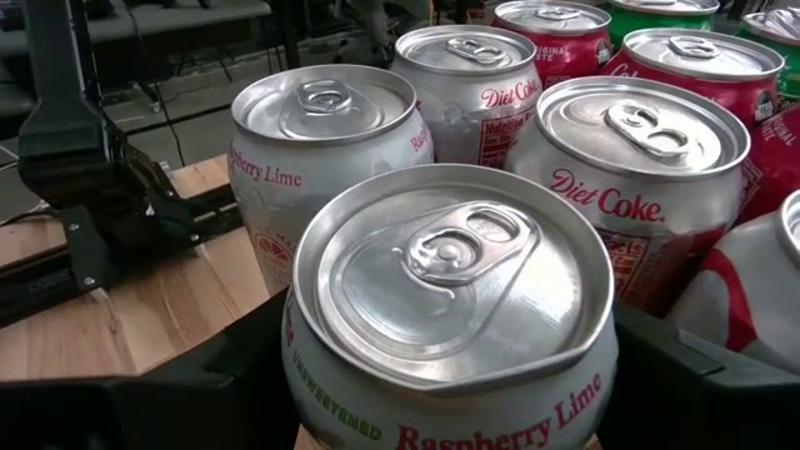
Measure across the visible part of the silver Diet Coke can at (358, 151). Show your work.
Physical size ≈ 5.8 cm
Edges: (236, 196), (427, 127)
Apparent size = √((427 − 236)² + (196 − 127)²) = 203 px
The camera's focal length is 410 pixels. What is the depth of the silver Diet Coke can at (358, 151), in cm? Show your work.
Distance from the camera = focal length × physical size ÷ apparent size = 410 × 5.8 ÷ 203 = 11.7 cm
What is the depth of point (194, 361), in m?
0.062
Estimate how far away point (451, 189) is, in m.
0.085
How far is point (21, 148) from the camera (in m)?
0.342
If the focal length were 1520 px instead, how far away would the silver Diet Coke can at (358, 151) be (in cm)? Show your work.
Distance from the camera = focal length × physical size ÷ apparent size = 1520 × 5.8 ÷ 203 = 43.4 cm
